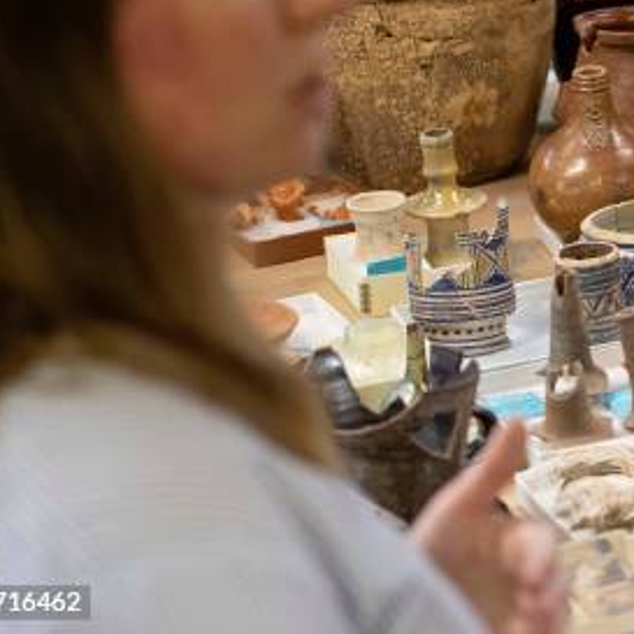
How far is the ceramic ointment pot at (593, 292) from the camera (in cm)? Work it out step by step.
Edge pixels: (572, 242), (616, 339)
Real size ≈ 11.1 cm
Size in pixels = √((616 − 572)² + (339 − 242)²) = 107 px
Focal length ≈ 2080 px
Depth = focal length × real size ÷ size in pixels = 2080 × 11.1 ÷ 107 = 215.8 cm
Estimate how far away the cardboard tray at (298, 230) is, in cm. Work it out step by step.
Edge pixels: (234, 240), (355, 192)
Real size ≈ 15.6 cm
Size in pixels = √((355 − 234)² + (240 − 192)²) = 130 px
Depth = focal length × real size ÷ size in pixels = 2080 × 15.6 ÷ 130 = 249.6 cm
